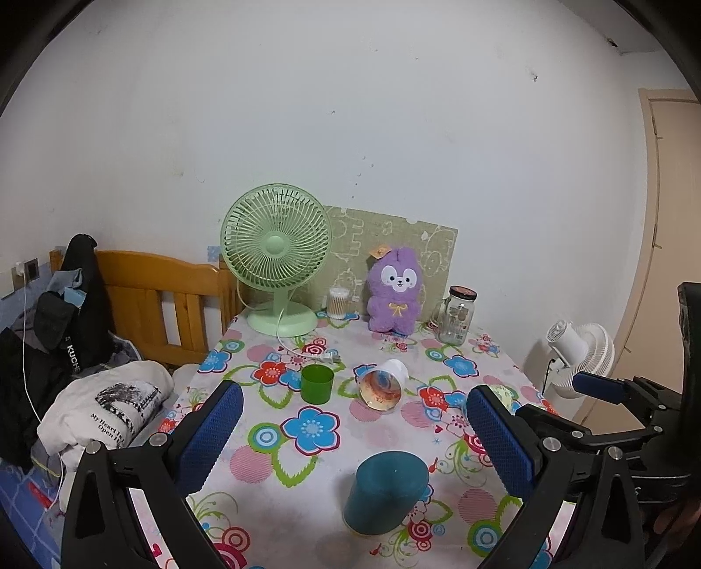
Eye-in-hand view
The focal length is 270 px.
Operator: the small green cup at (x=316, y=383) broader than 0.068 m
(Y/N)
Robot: N
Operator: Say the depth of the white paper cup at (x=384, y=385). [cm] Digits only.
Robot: 47.3
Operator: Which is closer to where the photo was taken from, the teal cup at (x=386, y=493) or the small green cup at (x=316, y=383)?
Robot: teal cup
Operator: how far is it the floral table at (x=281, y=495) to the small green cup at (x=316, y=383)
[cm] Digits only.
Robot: 18.0
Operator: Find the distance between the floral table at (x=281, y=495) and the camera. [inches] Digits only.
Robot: 9.7
